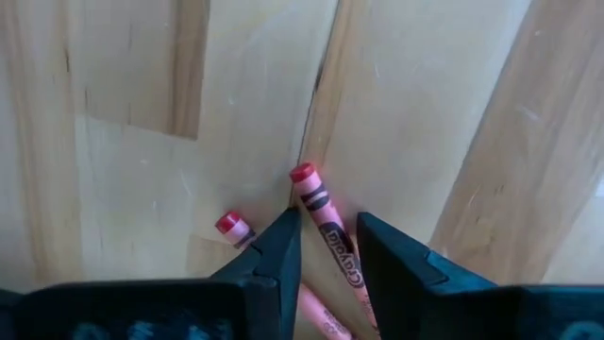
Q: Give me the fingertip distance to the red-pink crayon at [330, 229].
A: The fingertips are 1.3 cm from the red-pink crayon at [330, 229].
